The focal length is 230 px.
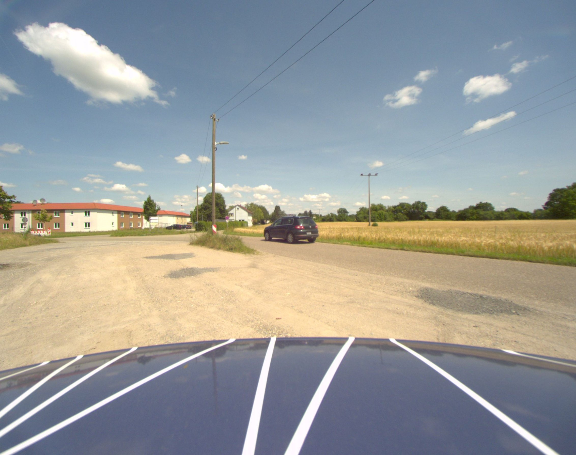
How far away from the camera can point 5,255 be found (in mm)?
12734

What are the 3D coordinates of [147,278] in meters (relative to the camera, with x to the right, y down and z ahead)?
(-4.19, 1.52, 6.64)

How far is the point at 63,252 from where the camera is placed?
14.1m

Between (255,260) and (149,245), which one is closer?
(255,260)

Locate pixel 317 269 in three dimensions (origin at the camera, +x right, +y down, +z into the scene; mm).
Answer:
(922, 1359, 7583)

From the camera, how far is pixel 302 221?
13.0 meters

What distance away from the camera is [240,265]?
8512 millimetres

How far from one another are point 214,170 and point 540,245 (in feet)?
50.0

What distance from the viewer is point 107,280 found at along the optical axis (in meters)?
6.50

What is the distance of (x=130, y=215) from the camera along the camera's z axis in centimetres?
6417

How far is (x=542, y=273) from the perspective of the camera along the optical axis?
21.4ft

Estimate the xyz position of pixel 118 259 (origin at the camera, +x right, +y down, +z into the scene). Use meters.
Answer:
(-7.96, 1.51, 10.38)

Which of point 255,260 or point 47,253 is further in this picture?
point 47,253

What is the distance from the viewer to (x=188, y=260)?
9767mm

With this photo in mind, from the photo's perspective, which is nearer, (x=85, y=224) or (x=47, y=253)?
(x=47, y=253)

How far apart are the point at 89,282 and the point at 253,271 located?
4.80 metres

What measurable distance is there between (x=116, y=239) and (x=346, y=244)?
27533 mm

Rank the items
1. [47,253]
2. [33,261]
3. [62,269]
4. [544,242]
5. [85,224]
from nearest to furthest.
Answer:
[62,269] → [544,242] → [33,261] → [47,253] → [85,224]

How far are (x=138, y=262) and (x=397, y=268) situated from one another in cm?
984

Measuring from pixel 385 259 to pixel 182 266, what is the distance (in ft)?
24.9

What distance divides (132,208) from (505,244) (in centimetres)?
7999

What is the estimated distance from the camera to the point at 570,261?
26.2 feet

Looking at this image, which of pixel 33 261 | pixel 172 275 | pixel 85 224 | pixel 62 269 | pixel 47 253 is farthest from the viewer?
pixel 85 224
